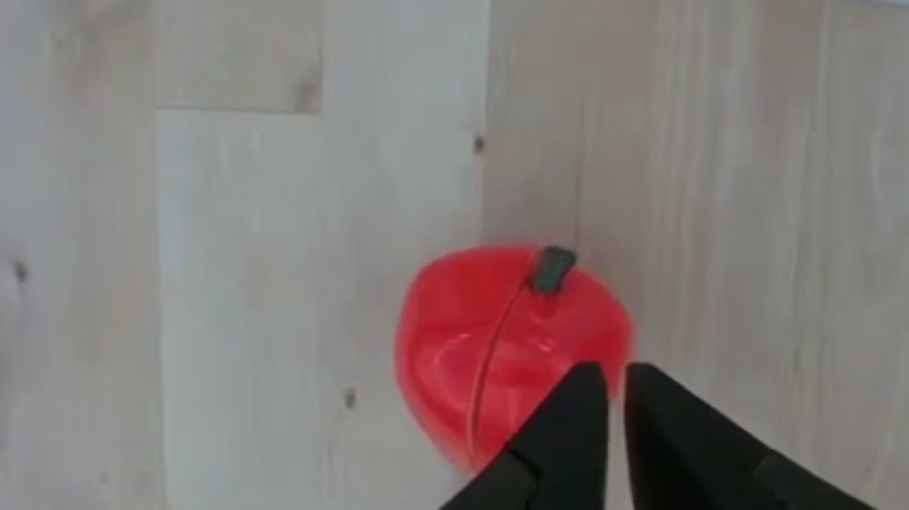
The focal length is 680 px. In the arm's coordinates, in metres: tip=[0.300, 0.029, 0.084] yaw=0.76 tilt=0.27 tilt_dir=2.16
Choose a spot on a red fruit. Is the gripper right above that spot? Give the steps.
Red fruit: at (502, 325)
Where the gripper would land: (591, 342)
Gap right in the picture ≈ -0.021 m
Gap up in the picture ≈ 0.004 m
Picture right, in the arm's axes = (cos(yaw), sin(yaw)) = (cos(0.76), sin(0.76)) = (0.725, 0.689)
Picture up, in the arm's axes = (-sin(yaw), cos(yaw)) = (-0.689, 0.725)
Move = gap right × picture right + gap up × picture up = -0.021 × (0.725, 0.689) + 0.004 × (-0.689, 0.725) = (-0.018, -0.012) m
Goal = tip + move = (0.300, 0.029) + (-0.018, -0.012) = (0.282, 0.017) m
Distance to move = √((-0.018)² + (-0.012)²) = 0.022 m
Lined up (within 0.02 m)? 0.022 ≥ 0.02, so no
